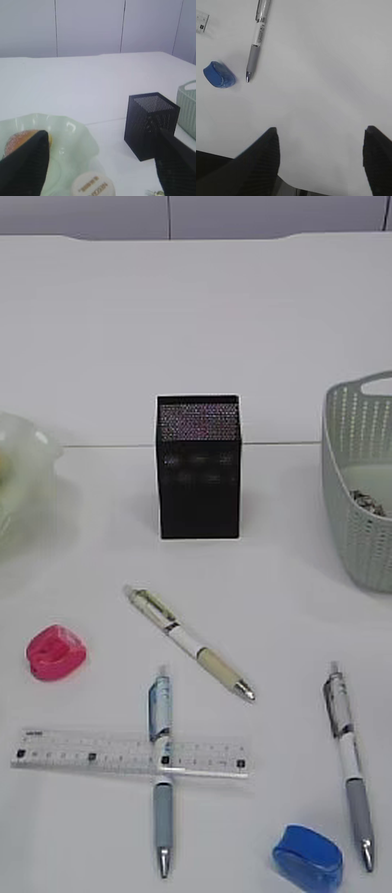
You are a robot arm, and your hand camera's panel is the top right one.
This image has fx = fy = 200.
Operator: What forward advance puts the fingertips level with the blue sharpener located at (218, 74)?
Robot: Around 0.158 m forward.
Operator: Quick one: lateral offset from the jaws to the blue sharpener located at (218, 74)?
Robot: Probably 0.133 m to the left.
